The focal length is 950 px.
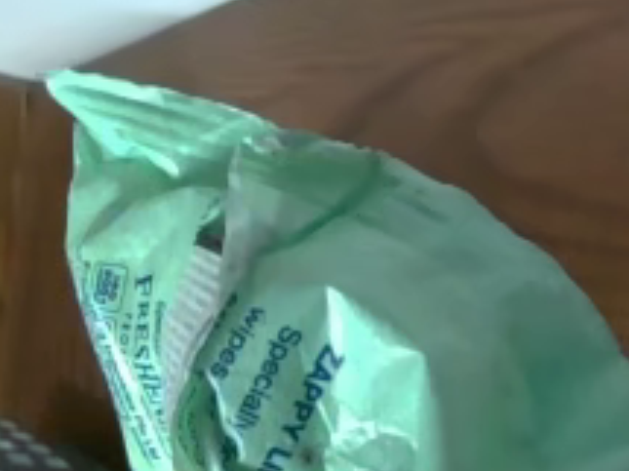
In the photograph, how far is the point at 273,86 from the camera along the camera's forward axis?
0.530m

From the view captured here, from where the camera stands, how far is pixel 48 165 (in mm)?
835

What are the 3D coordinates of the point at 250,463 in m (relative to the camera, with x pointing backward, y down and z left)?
(-0.079, 0.019, 0.005)

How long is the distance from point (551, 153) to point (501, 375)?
285mm

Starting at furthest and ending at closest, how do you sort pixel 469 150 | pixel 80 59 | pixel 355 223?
1. pixel 80 59
2. pixel 469 150
3. pixel 355 223

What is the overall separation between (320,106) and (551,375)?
0.413 m

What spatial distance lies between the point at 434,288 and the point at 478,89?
319mm

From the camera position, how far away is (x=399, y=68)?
43.7 centimetres

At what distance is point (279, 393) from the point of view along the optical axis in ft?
0.261

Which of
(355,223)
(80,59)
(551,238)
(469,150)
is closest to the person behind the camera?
(355,223)

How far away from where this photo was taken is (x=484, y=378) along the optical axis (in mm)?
78

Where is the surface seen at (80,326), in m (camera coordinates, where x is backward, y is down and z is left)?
(-0.717, 0.069, 0.176)

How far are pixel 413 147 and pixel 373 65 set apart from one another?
0.057 m

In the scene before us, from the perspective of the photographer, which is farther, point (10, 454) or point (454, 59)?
point (10, 454)

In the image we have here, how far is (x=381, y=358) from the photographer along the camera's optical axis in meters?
0.076

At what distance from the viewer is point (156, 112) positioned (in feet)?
0.333

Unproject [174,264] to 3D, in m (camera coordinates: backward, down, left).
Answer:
(-0.092, 0.003, 0.013)

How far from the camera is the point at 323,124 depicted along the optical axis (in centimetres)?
48.2

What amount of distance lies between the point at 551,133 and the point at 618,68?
0.035 metres

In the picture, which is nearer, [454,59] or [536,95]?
[536,95]

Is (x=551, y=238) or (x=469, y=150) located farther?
(x=469, y=150)

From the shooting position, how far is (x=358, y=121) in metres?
0.458

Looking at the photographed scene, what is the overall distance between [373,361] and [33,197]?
819 millimetres
